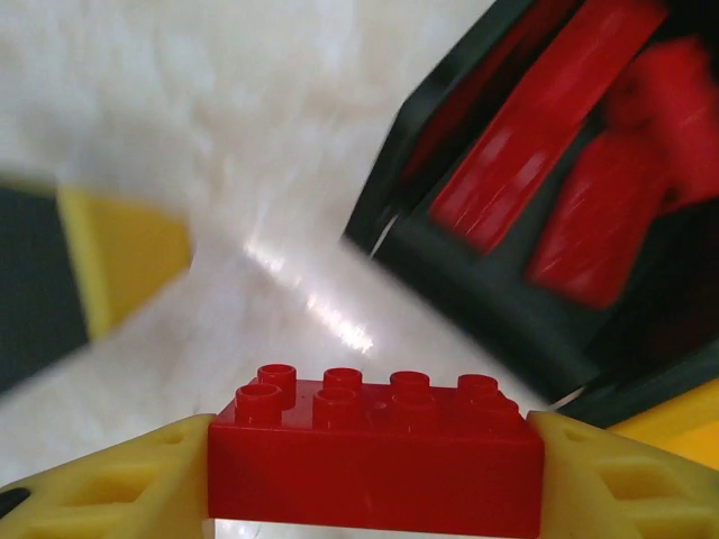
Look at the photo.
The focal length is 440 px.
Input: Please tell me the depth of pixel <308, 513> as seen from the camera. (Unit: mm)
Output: 80
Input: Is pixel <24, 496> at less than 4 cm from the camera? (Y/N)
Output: N
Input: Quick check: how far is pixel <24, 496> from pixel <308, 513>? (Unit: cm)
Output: 4.4
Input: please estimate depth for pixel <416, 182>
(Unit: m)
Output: 0.170
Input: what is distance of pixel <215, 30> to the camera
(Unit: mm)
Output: 233
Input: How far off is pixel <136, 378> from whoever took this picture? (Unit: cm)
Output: 21.0
